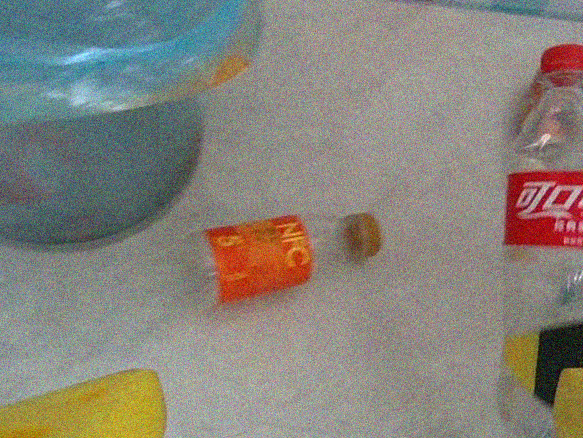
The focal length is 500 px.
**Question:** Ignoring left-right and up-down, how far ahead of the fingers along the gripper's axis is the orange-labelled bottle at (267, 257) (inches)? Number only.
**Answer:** 9.8

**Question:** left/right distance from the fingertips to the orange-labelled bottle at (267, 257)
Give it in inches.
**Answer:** 2.6 to the left

